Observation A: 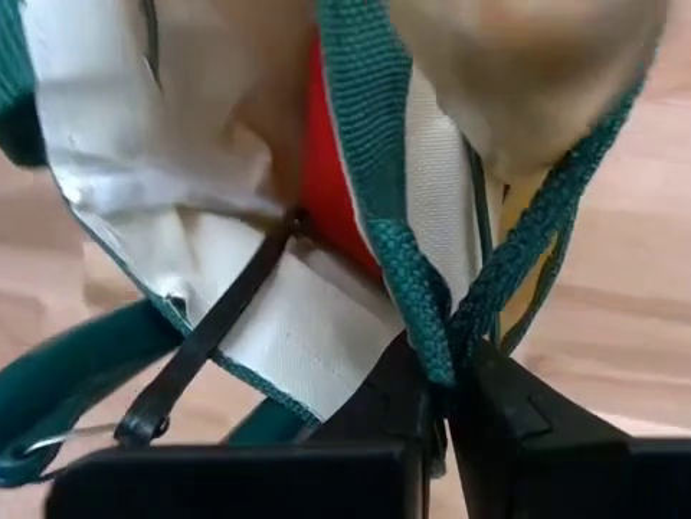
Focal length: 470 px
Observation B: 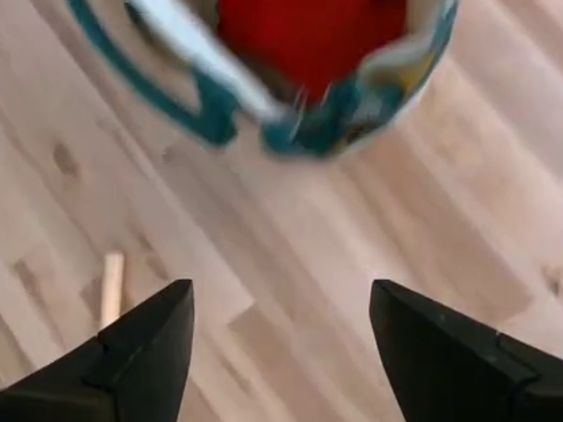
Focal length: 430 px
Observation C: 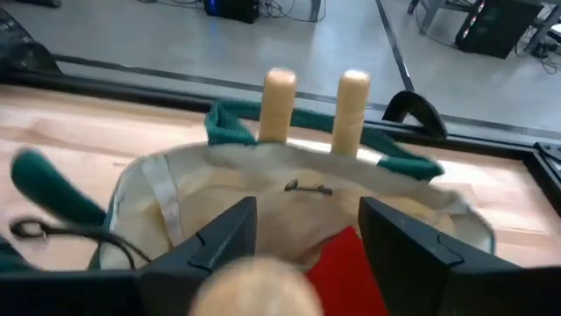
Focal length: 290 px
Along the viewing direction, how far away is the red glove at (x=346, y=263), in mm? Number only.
186
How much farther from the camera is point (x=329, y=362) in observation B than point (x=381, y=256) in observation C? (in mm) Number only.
254
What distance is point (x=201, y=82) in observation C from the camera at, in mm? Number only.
1881
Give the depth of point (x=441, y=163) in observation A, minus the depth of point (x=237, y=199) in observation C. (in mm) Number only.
-96
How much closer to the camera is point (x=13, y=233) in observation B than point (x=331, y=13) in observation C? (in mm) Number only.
2567
